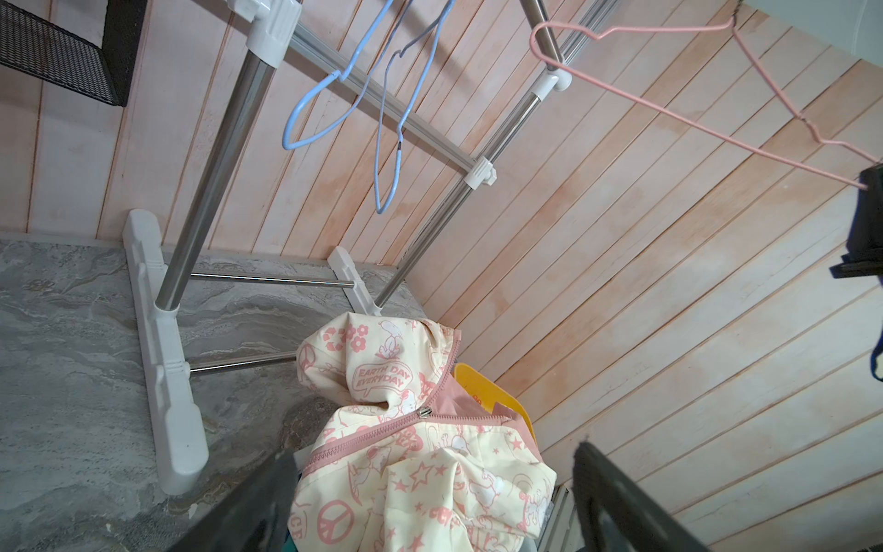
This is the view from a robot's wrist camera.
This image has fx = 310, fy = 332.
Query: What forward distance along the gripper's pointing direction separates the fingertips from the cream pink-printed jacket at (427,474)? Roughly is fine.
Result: 10 centimeters
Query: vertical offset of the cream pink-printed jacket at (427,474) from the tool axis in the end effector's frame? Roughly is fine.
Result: down: 16 centimeters
